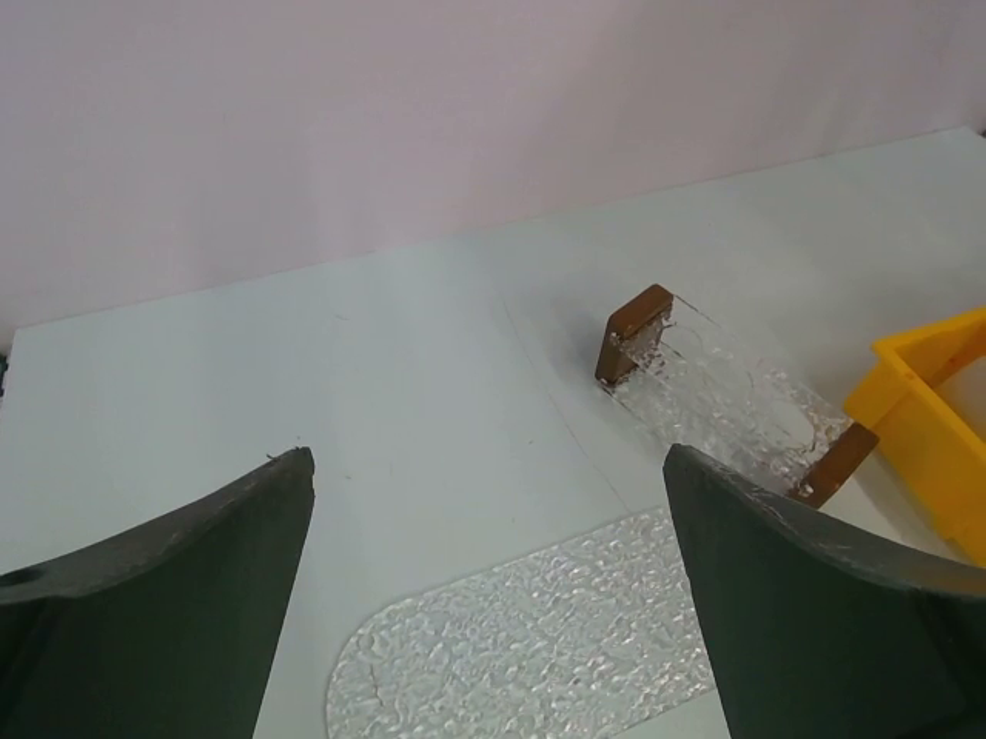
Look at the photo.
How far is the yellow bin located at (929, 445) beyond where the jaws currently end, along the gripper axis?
About 5.8 in
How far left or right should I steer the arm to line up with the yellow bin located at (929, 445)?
12.1 in right
